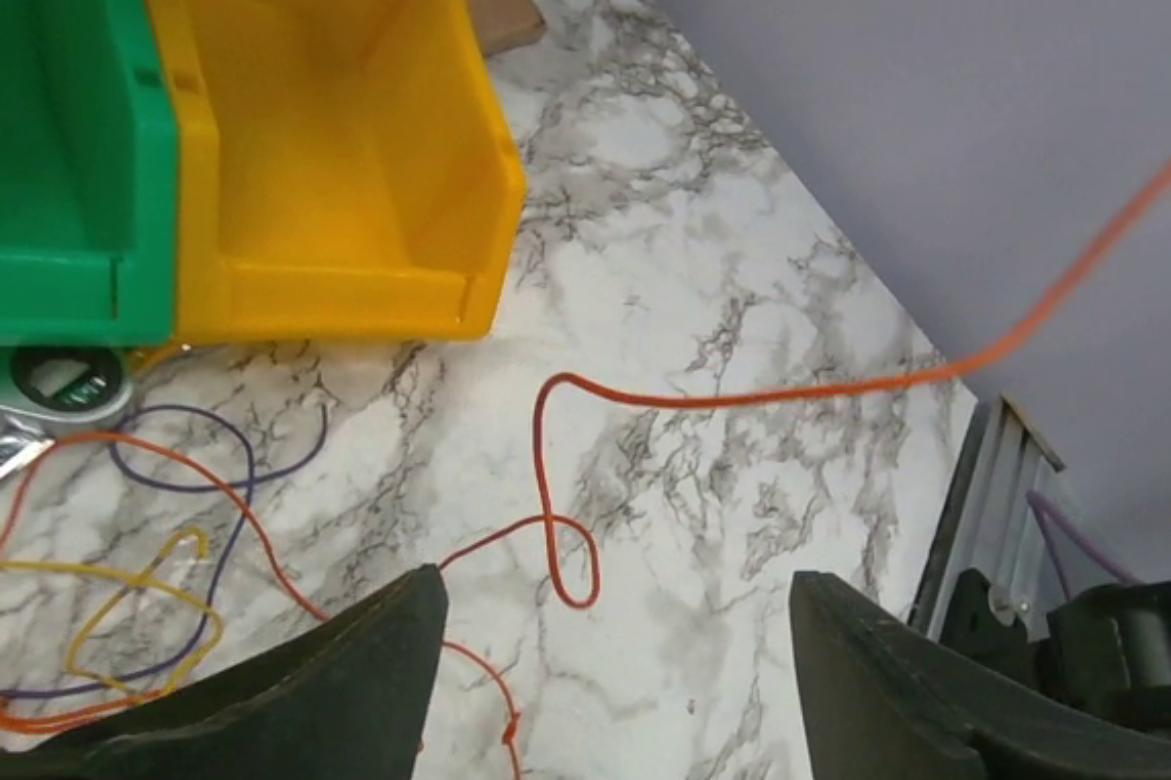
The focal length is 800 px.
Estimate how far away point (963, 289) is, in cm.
64.1
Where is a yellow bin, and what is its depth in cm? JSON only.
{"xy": [353, 175], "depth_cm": 35.0}
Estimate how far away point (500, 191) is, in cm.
30.5
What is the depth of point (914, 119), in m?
0.581
